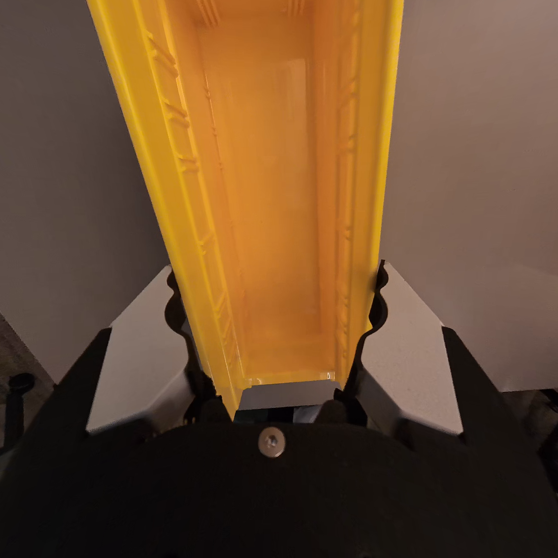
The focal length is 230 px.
In camera coordinates, the spot at x=256, y=123 has a depth of 17.9 cm.
As the crow flies, the spot at x=504, y=128 to the spot at x=1, y=108 is 48.1 cm.
Of the spot at x=407, y=187 and the spot at x=313, y=196, the more distant from the viewpoint is the spot at x=407, y=187.
The estimated distance from the spot at x=76, y=171 to the spot at x=256, y=123 is 20.3 cm.
The depth of the spot at x=76, y=171 is 24.3 cm.
The distance of the spot at x=313, y=196 from the spot at x=407, y=187 is about 12.7 cm.
The spot at x=410, y=44 lies at roughly 20.3 cm from the camera.
The spot at x=1, y=108 sits 21.8 cm from the camera.
